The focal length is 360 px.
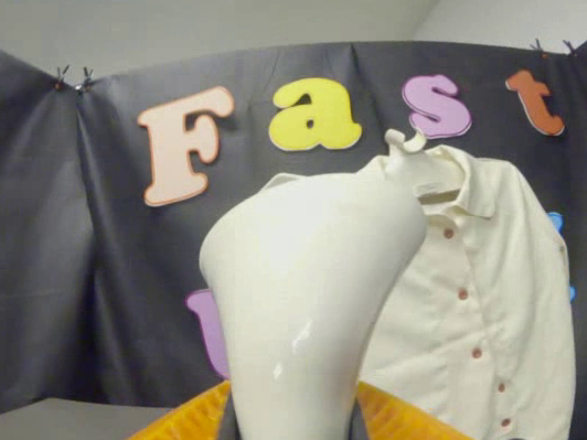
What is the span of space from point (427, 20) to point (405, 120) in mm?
1898

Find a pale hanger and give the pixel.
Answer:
(406, 143)

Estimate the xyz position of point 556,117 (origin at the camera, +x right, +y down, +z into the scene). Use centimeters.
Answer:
(80.9, -36.5, 85.6)

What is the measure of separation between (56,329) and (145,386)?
234 millimetres

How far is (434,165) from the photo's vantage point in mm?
466

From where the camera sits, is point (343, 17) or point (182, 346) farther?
point (343, 17)

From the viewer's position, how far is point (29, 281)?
23.11 inches

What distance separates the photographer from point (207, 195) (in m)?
0.768

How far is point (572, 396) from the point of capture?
341 mm

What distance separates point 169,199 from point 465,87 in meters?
0.858

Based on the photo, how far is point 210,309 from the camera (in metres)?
0.724

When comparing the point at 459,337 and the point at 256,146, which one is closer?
the point at 459,337

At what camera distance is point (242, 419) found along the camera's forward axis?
10.2 cm

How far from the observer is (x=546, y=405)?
0.346 metres

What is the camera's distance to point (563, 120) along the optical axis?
2.808 feet

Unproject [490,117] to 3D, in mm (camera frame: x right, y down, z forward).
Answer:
(539, -324, 853)

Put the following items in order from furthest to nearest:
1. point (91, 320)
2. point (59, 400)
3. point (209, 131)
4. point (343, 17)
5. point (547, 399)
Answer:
point (343, 17)
point (209, 131)
point (91, 320)
point (59, 400)
point (547, 399)

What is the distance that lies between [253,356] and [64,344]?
0.712 metres
